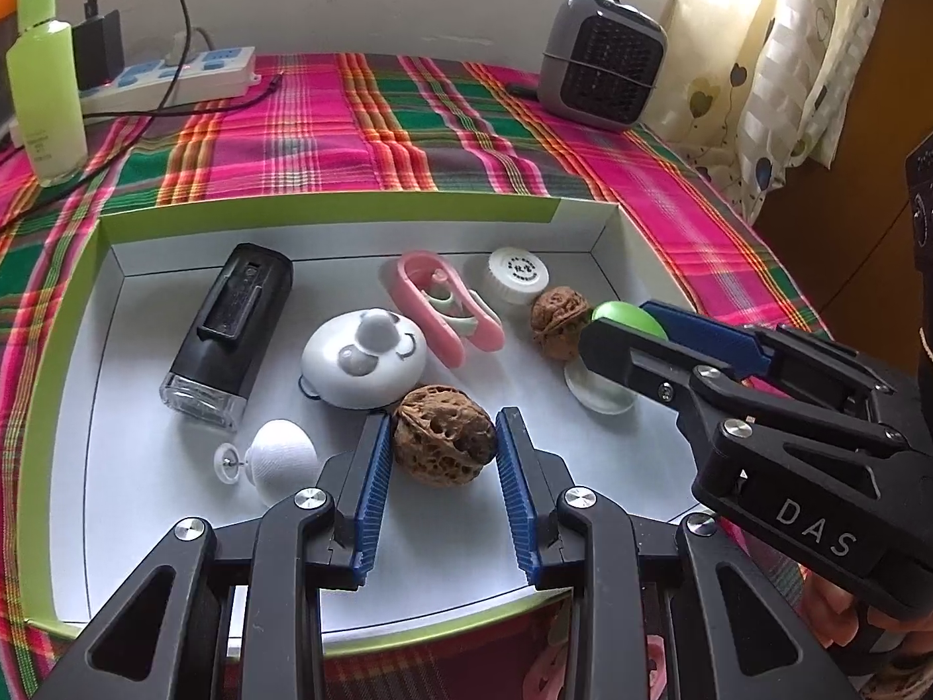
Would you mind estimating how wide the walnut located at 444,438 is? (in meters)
~0.029 metres.
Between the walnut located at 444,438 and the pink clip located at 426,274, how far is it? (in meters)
~0.070 metres.
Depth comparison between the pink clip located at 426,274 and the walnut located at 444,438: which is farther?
The pink clip.
